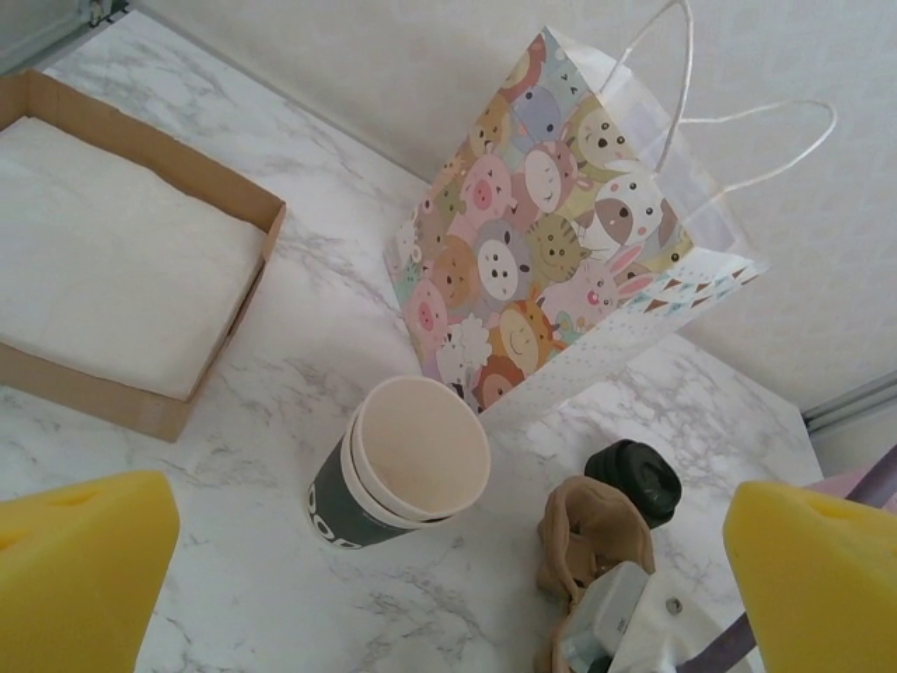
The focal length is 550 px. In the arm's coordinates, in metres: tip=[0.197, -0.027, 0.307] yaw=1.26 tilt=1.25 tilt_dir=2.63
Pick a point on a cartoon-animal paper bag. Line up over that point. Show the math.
Cartoon-animal paper bag: pixel (571, 237)
Going straight down, the gripper lands: below the image
Offset right in the image ~ 0.151 m
Offset up in the image ~ 0.255 m
Image right, in the arm's axes = (cos(yaw), sin(yaw)) = (cos(1.26), sin(1.26)) = (0.306, 0.952)
Image up, in the arm's axes = (-sin(yaw), cos(yaw)) = (-0.952, 0.306)
Move = offset right * image right + offset up * image up = 0.151 * (0.306, 0.952) + 0.255 * (-0.952, 0.306) = (-0.197, 0.222) m
New position = tip + move = (0.197, -0.027) + (-0.197, 0.222) = (0.000, 0.195) m
Distance to move = sqrt((-0.197)**2 + 0.222**2) = 0.297 m
Lined up before moving (within 0.02 m)? 0.297 >= 0.02, so no
